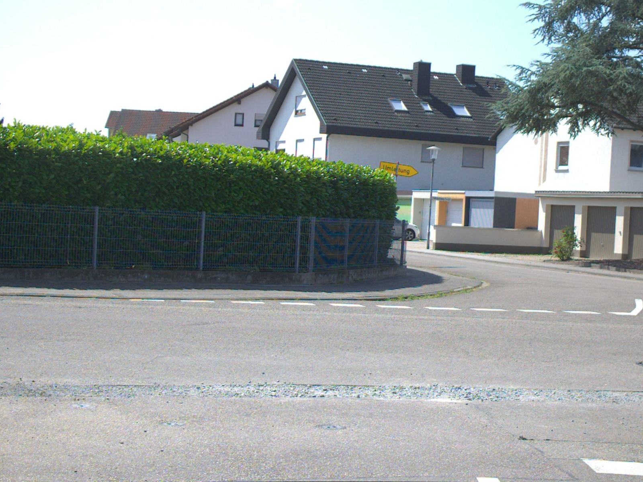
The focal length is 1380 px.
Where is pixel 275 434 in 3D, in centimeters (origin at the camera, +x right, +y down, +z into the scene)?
(-30, 125, 896)

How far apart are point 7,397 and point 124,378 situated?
56.9 inches

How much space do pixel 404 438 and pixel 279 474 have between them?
1509 mm

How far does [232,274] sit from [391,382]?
13.3 metres

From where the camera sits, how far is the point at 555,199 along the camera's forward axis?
59.0 meters

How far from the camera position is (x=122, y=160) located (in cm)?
2372

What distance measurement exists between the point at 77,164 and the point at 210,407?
13677 mm

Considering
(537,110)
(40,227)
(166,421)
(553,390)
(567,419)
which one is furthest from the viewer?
(537,110)

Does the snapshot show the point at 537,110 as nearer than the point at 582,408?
No

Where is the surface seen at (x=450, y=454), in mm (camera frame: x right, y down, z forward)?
(808, 1327, 8605)

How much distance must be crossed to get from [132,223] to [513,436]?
15.1 m

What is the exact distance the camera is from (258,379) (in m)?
11.6

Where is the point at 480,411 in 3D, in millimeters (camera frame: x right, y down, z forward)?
(1205, 1284, 10462)

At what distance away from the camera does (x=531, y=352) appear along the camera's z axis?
14.6m

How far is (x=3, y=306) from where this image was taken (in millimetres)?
16933

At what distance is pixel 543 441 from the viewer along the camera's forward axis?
9.41 metres

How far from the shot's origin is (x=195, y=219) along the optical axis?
24592 mm

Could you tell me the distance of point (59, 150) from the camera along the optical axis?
22829 millimetres

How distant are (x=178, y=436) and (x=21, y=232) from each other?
47.5 feet

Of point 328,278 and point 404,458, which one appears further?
point 328,278

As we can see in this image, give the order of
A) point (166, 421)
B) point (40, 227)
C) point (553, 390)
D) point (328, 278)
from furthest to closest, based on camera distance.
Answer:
1. point (328, 278)
2. point (40, 227)
3. point (553, 390)
4. point (166, 421)

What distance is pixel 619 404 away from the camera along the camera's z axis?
1130 centimetres

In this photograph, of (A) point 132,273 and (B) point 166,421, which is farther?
(A) point 132,273
